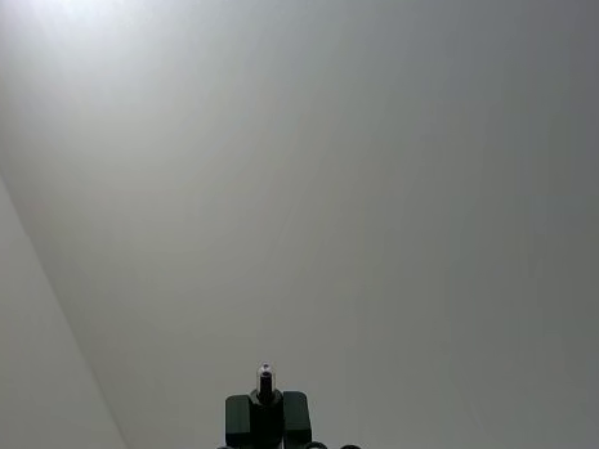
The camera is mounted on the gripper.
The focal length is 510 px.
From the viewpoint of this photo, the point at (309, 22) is fifty-one centimetres away.
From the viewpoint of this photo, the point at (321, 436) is sixty-six centimetres away.
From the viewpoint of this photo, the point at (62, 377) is seventy-seven centimetres away.
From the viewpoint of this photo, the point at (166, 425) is eighty-five centimetres away.
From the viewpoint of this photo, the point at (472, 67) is forty-five centimetres away.
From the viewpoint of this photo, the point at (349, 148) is fifty-three centimetres away.
